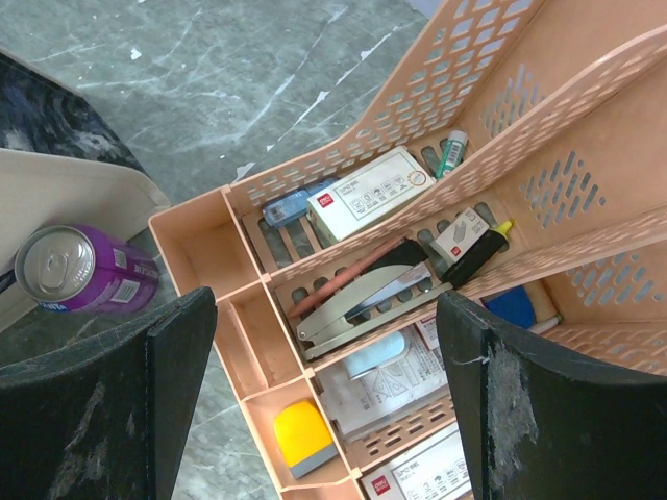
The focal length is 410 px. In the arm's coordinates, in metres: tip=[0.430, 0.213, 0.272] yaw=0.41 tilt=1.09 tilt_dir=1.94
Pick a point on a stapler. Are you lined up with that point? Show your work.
Stapler: at (365, 302)
Spot straight below the gripper: (317, 318)
Error right in the picture ≈ 0.044 m
Error up in the picture ≈ 0.015 m
Picture right, in the arm's axes = (cos(yaw), sin(yaw)) = (cos(0.41), sin(0.41)) = (0.917, 0.399)
Picture up, in the arm's axes = (-sin(yaw), cos(yaw)) = (-0.399, 0.917)
Move = error right * picture right + error up * picture up = 0.044 * (0.917, 0.399) + 0.015 * (-0.399, 0.917) = (0.034, 0.031) m
Target = tip + move = (0.430, 0.213) + (0.034, 0.031) = (0.464, 0.244) m
Distance to move = sqrt(0.034^2 + 0.031^2) = 0.046 m
Lined up (within 0.02 m)? 0.046 >= 0.02, so no
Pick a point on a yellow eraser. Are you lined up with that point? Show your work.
Yellow eraser: at (297, 435)
Spot straight below the gripper: (317, 318)
Error right in the picture ≈ -0.015 m
Error up in the picture ≈ -0.097 m
Picture right, in the arm's axes = (cos(yaw), sin(yaw)) = (cos(0.41), sin(0.41)) = (0.917, 0.399)
Picture up, in the arm's axes = (-sin(yaw), cos(yaw)) = (-0.399, 0.917)
Move = error right * picture right + error up * picture up = -0.015 * (0.917, 0.399) + (-0.097) * (-0.399, 0.917) = (0.025, -0.095) m
Target = tip + move = (0.430, 0.213) + (0.025, -0.095) = (0.455, 0.118) m
Distance to move = sqrt(0.025^2 + (-0.095)^2) = 0.098 m
Lined up (within 0.02 m)? 0.098 >= 0.02, so no
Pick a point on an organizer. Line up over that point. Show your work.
Organizer: at (199, 223)
Spot straight below the gripper: (317, 318)
Error right in the picture ≈ -0.111 m
Error up in the picture ≈ 0.084 m
Picture right, in the arm's axes = (cos(yaw), sin(yaw)) = (cos(0.41), sin(0.41)) = (0.917, 0.399)
Picture up, in the arm's axes = (-sin(yaw), cos(yaw)) = (-0.399, 0.917)
Move = error right * picture right + error up * picture up = -0.111 * (0.917, 0.399) + 0.084 * (-0.399, 0.917) = (-0.135, 0.033) m
Target = tip + move = (0.430, 0.213) + (-0.135, 0.033) = (0.295, 0.246) m
Distance to move = sqrt((-0.135)^2 + 0.033^2) = 0.139 m
Already lined up (within 0.02 m)? 0.139 >= 0.02, so no
